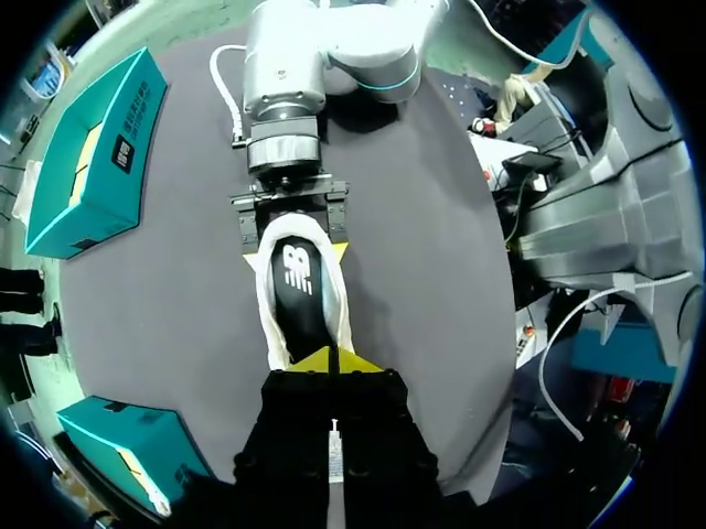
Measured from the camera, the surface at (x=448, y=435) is 31.1 centimetres away.
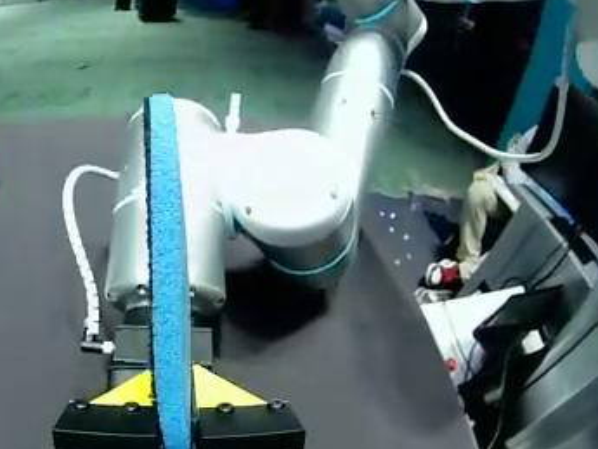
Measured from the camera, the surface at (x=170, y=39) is 379.6 centimetres away.
